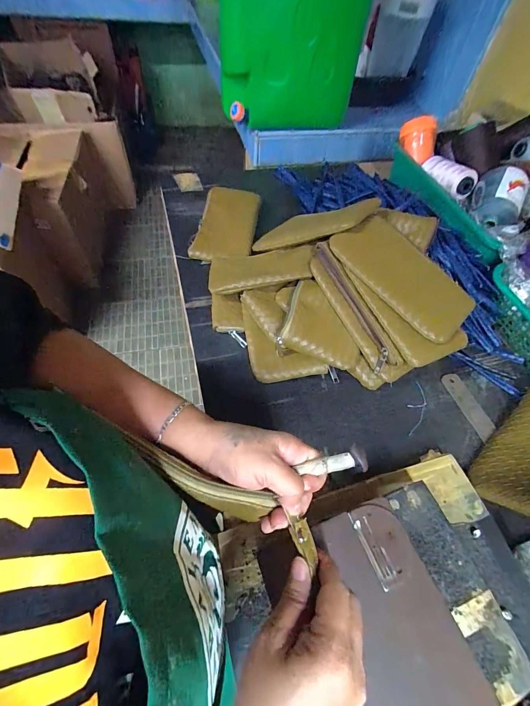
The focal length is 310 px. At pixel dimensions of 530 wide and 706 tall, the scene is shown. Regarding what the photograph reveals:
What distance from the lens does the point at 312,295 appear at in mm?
455

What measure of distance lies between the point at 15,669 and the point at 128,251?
5.957ft

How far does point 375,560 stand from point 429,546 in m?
0.065

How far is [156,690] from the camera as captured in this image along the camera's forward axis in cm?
10.6

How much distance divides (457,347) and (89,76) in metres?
2.336

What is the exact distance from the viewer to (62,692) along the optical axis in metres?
0.126

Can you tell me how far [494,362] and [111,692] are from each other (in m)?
0.579

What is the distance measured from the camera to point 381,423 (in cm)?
43.0

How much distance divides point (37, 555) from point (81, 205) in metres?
1.794

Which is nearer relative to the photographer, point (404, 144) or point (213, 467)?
point (213, 467)

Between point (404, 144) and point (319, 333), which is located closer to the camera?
point (319, 333)

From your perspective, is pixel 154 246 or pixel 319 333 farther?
pixel 154 246

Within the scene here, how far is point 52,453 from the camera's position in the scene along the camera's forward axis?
137 millimetres

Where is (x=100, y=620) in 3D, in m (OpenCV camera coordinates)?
(-0.076, 0.123, 0.145)

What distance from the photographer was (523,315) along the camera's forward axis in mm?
495

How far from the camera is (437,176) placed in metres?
0.612

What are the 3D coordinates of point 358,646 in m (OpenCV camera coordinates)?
(0.056, 0.176, 0.188)

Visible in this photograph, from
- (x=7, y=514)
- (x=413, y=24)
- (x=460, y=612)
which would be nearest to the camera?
(x=7, y=514)

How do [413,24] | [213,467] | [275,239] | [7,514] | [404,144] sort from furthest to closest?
[413,24], [404,144], [275,239], [213,467], [7,514]

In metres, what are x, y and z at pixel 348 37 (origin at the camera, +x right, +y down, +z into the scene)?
(0.191, -0.725, 0.722)

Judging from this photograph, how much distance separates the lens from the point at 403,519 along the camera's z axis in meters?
0.311

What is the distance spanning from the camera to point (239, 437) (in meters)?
0.241

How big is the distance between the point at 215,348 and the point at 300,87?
79.4cm
